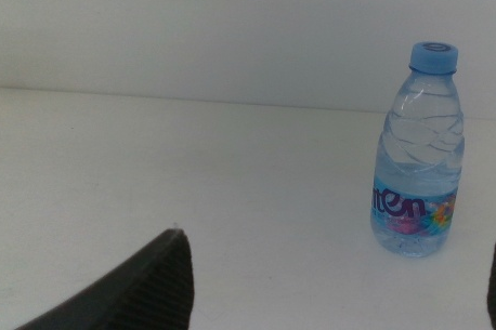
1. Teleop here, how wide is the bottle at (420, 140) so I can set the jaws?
6.2 centimeters
